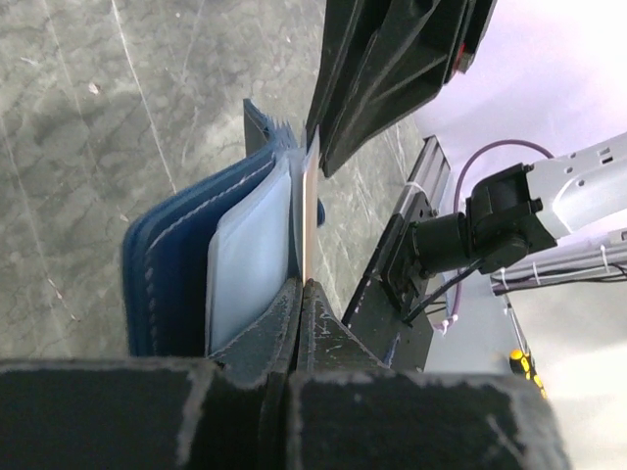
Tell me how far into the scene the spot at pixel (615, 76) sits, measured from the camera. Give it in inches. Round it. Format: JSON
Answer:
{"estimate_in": 22}
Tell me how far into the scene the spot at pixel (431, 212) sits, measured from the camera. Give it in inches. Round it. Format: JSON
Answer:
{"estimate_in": 22}
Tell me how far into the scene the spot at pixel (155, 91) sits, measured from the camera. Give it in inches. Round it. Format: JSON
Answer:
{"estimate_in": 10}
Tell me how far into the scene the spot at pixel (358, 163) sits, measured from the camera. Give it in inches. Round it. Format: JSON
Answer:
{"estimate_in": 18}
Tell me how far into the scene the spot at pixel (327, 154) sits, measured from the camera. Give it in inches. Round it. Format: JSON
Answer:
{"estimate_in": 8}
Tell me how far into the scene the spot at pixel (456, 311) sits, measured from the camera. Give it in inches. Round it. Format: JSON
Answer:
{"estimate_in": 22}
